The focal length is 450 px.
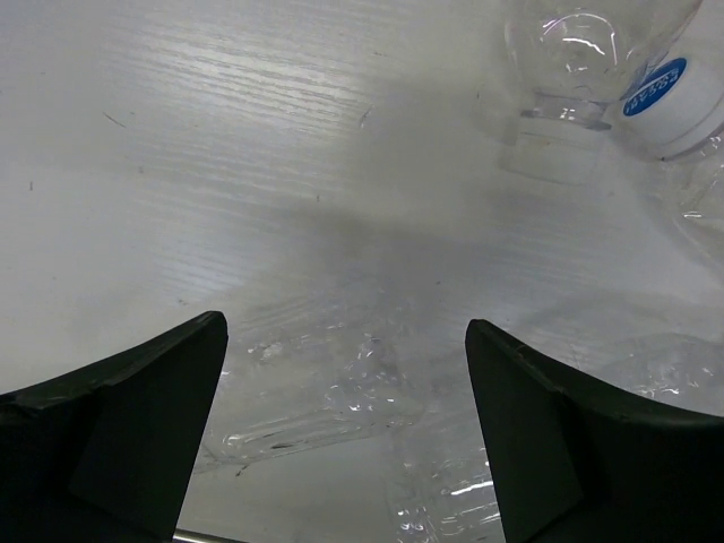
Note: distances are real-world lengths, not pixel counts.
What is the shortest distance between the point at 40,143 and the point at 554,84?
23.6 centimetres

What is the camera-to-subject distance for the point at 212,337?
13.7 cm

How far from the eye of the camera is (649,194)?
204 millimetres

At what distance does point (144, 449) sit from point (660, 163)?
228mm

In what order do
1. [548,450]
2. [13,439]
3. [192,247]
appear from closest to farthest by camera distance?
[13,439] → [548,450] → [192,247]

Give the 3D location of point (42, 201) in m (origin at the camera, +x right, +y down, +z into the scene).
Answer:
(-0.157, -0.036, 0.215)

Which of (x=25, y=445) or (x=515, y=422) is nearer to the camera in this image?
(x=25, y=445)

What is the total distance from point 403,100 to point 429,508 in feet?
0.761

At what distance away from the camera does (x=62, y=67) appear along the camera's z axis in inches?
7.68

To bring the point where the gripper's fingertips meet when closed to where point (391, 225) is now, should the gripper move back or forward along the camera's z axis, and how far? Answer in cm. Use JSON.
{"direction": "forward", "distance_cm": 6.4}

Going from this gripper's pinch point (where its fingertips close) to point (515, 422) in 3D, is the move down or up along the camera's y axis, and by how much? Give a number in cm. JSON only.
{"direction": "down", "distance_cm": 1.7}

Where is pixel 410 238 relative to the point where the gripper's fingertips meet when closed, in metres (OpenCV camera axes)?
(0.029, -0.035, 0.066)

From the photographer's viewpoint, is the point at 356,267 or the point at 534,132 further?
the point at 356,267

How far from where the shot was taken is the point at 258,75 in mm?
194

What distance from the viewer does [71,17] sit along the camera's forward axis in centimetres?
18.9

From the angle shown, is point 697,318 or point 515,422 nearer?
point 515,422

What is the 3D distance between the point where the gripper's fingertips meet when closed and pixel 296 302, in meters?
0.083

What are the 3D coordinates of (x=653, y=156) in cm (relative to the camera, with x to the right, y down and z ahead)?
(13.2, -5.4, 19.9)

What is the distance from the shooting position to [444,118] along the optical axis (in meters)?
0.197

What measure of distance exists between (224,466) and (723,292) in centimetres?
28.6

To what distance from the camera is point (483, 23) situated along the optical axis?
184mm

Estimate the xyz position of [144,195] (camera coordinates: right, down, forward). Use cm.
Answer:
(-10.5, -3.9, 21.2)

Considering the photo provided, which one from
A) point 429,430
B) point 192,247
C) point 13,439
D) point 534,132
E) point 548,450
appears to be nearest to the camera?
point 13,439

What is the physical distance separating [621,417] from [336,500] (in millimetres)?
241

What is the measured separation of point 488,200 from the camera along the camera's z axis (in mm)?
208

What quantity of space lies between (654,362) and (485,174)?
5.40 inches

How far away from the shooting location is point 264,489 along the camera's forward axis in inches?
10.54
